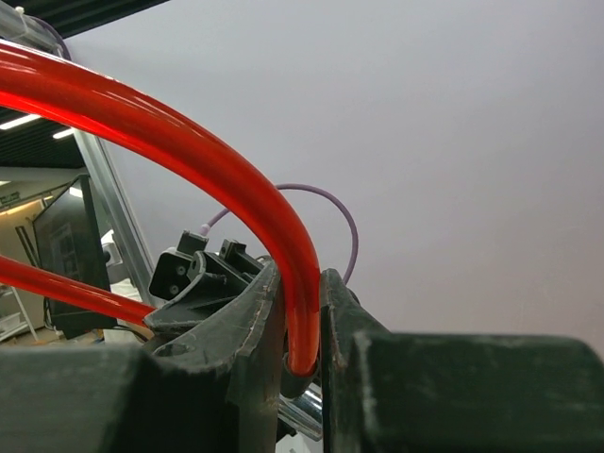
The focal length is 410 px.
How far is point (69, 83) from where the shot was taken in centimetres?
9.0

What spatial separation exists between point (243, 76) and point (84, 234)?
0.344 m

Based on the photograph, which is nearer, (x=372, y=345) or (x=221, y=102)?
(x=372, y=345)

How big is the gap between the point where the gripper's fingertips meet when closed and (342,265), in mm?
561

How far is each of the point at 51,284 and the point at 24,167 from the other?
17.376 ft

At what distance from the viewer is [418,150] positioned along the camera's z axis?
2.228 feet

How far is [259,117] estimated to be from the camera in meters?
0.674

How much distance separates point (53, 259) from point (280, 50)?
51.7cm

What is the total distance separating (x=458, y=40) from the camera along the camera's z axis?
2.155 feet

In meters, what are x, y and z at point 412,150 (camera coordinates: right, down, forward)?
(0.189, -0.129, 0.679)

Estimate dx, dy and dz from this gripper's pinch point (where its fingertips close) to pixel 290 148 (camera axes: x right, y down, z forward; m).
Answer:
(-0.019, -0.148, 0.531)

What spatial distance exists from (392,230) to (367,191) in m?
0.081

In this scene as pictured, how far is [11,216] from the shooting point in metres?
4.726

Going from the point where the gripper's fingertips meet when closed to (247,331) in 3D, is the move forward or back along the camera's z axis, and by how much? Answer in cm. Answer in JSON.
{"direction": "back", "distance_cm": 6.4}

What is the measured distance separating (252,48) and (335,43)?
0.446 ft

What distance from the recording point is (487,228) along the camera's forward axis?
0.695 meters

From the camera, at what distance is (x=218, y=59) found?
663mm

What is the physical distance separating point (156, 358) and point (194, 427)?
0.017 meters

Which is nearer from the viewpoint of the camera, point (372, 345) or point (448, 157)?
point (372, 345)

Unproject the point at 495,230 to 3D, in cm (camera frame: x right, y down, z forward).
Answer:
(34.1, 0.7, 69.5)

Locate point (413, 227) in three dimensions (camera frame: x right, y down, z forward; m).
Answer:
(0.195, 0.002, 0.695)

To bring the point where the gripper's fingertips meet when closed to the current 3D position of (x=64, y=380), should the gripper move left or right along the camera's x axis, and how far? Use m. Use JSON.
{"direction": "left", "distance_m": 0.019}

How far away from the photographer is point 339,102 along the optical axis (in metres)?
0.670

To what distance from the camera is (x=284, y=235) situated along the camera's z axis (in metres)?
0.114

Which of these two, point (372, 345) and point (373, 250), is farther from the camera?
point (373, 250)
